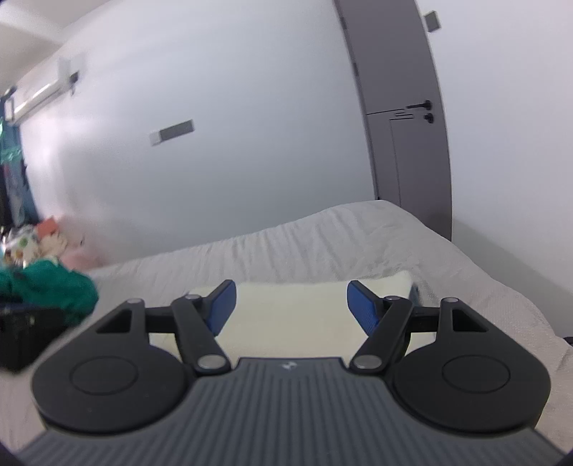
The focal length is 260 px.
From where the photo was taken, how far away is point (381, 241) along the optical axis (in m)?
0.72

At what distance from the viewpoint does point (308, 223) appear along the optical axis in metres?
0.99

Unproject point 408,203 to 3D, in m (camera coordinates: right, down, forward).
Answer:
(0.712, -0.138, 1.554)

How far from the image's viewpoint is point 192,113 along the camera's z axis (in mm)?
1759

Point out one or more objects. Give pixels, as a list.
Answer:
- green garment [54, 290]
- air conditioner [39, 93]
- cream garment [294, 315]

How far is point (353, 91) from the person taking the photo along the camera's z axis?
6.185 feet

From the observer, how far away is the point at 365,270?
0.61 m

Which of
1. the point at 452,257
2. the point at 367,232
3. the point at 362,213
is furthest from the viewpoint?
the point at 362,213

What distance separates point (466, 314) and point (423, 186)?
143.5cm

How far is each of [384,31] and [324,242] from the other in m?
1.27

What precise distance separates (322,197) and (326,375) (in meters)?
2.05

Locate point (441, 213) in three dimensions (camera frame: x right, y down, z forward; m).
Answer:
(0.735, -0.061, 1.189)

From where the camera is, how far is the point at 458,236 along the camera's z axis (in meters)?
1.04

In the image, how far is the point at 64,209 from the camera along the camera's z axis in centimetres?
176.2

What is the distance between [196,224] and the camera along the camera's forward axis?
1984 millimetres

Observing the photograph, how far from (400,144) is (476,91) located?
78.9 cm

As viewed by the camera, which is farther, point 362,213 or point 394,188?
point 394,188

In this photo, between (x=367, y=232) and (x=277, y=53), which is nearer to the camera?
(x=367, y=232)
